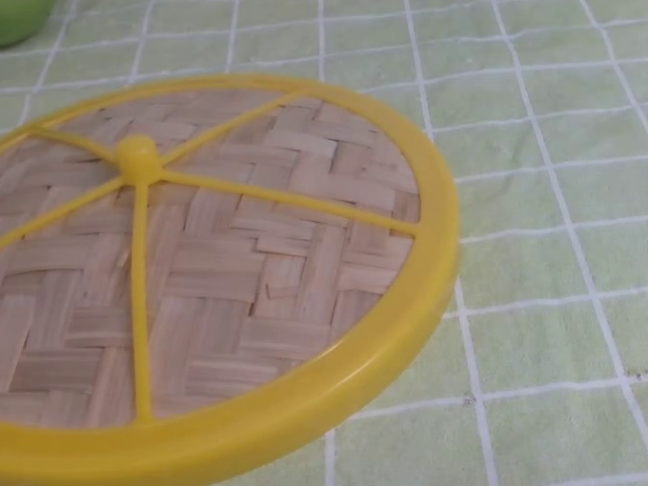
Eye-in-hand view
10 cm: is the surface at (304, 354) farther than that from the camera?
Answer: yep
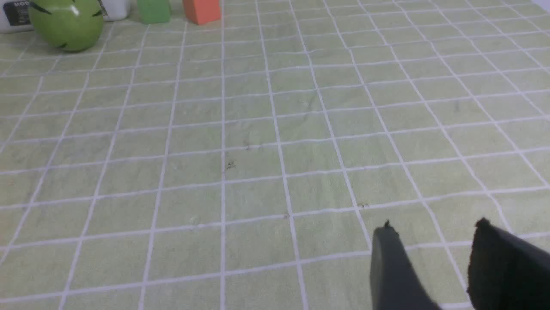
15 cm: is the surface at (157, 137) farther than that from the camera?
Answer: yep
